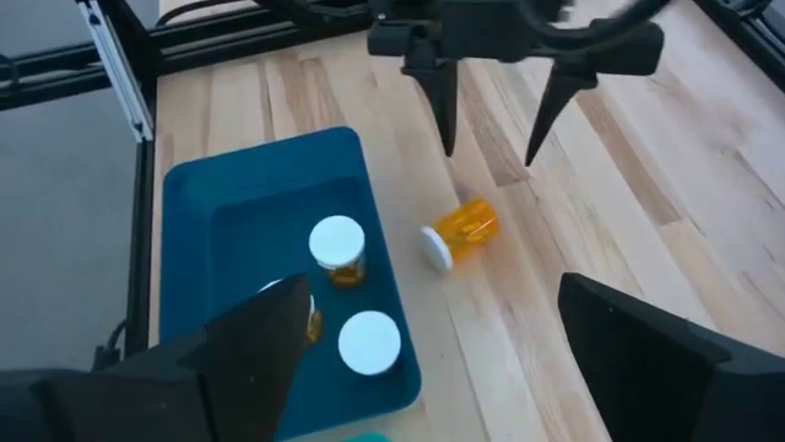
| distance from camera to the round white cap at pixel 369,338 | 29 centimeters |
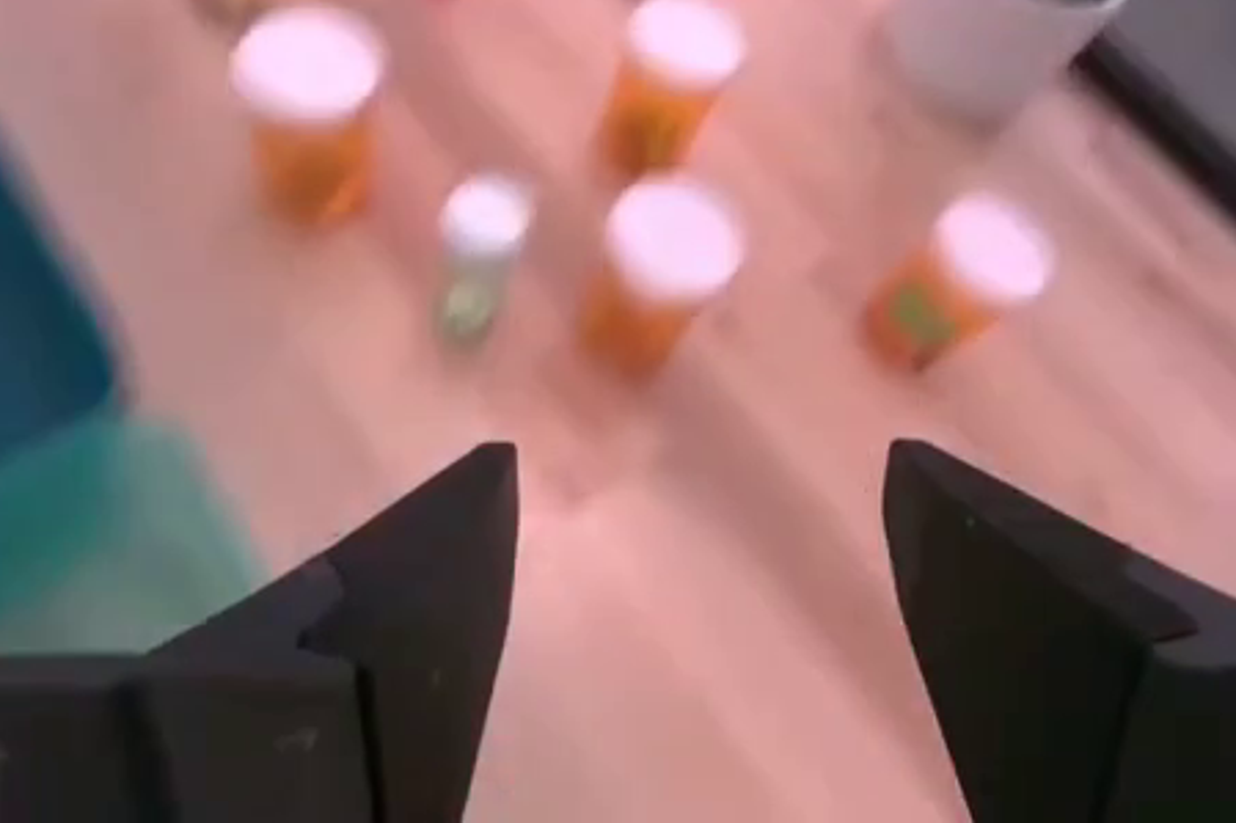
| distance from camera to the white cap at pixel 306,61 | 28 centimeters |
